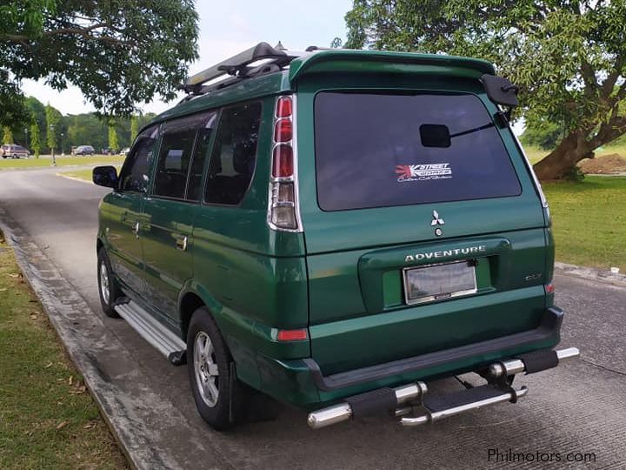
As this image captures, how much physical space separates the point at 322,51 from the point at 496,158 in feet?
4.08

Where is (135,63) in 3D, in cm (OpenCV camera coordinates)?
(-527, -506, 1675)

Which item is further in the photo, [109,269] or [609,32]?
[609,32]

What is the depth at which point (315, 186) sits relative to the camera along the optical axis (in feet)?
9.02

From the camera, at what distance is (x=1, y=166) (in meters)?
53.4

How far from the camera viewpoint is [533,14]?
1684cm

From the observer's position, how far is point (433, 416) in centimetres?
276

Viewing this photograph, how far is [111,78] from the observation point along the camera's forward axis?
683 inches

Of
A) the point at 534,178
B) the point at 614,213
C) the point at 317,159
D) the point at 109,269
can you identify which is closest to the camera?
the point at 317,159

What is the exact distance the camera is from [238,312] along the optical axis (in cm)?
295

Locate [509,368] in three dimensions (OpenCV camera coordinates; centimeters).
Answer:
(106, 72, 304)

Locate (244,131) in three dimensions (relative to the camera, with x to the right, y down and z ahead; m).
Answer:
(-0.38, -0.57, 3.12)

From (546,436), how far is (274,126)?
7.84 ft

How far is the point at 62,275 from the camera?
8023mm

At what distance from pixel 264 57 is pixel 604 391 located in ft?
10.5

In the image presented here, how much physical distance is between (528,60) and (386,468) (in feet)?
48.1

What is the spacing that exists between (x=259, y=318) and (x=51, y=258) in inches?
306

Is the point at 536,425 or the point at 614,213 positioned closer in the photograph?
the point at 536,425

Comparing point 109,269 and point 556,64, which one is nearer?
point 109,269

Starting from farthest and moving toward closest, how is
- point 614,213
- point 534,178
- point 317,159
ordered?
point 614,213 > point 534,178 > point 317,159

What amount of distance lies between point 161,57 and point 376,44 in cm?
896

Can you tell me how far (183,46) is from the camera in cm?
1652

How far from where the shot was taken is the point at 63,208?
17.5m
